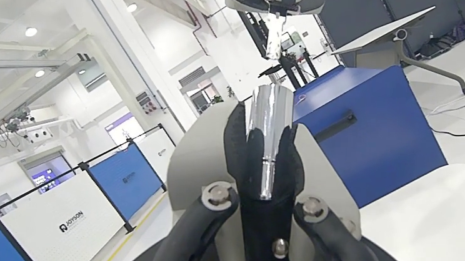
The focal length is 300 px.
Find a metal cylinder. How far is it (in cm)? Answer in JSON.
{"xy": [270, 114], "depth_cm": 12.7}
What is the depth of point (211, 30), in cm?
735.4
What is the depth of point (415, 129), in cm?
65.0
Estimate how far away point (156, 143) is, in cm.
608.8
